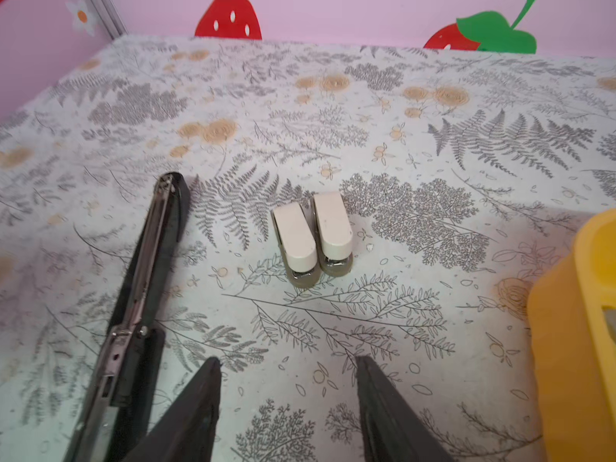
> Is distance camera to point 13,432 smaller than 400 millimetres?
Yep.
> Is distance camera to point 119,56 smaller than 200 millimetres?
Nope.
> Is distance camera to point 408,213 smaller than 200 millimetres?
Nope.
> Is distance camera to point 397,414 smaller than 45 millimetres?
Nope.
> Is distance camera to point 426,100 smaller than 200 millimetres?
Nope.
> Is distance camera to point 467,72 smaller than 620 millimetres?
Yep.
